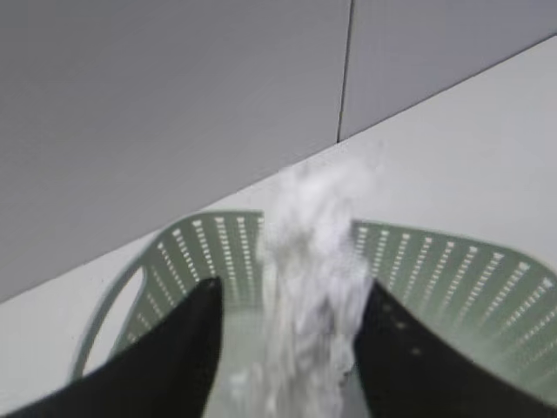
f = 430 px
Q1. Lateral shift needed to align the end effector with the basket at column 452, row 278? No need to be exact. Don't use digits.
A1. Right: nine centimetres

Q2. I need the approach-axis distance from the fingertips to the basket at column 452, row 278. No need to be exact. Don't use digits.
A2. Ten centimetres

